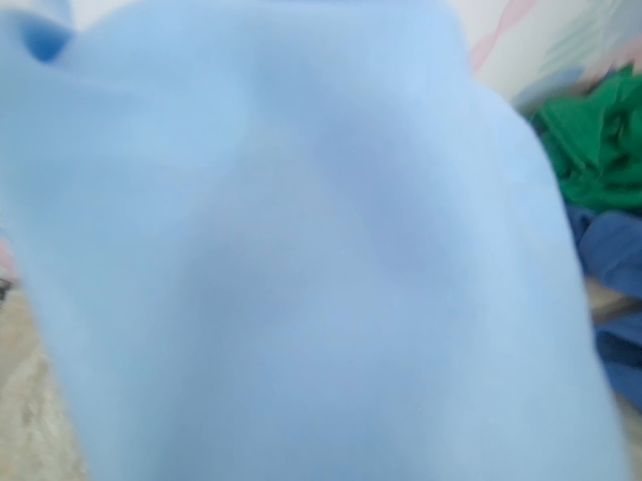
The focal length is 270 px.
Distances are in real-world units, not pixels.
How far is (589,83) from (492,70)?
0.540ft

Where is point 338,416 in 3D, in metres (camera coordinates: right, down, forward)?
(0.007, 0.070, 0.114)

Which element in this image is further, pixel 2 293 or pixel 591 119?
pixel 2 293

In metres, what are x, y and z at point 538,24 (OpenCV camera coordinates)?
(0.231, -0.216, 0.306)

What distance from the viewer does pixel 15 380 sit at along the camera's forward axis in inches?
12.50

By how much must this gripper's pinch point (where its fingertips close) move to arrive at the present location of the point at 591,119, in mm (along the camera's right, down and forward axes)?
(306, -179, 228)

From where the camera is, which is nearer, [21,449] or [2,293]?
[21,449]

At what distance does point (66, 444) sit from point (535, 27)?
673 millimetres

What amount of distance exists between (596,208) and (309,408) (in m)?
0.425

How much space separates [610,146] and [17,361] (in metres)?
0.775

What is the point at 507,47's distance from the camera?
0.318 meters

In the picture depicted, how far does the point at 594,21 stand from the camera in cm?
32.1

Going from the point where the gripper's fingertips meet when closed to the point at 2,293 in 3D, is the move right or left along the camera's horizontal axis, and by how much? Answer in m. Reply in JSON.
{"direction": "left", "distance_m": 0.479}

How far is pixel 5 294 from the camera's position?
1.238 ft

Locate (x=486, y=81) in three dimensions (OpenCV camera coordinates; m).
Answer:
(0.202, -0.182, 0.346)

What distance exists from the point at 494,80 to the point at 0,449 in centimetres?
71.3

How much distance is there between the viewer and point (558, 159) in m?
0.350

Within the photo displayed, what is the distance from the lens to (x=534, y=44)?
32.4 centimetres

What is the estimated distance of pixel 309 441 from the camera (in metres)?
0.068

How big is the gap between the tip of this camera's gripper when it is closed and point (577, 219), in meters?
0.370

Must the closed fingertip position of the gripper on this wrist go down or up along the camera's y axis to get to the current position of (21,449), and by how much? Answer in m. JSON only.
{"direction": "down", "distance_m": 0.170}

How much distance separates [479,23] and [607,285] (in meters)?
0.283

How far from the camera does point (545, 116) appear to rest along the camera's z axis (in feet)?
1.139

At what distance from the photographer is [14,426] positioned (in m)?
0.293
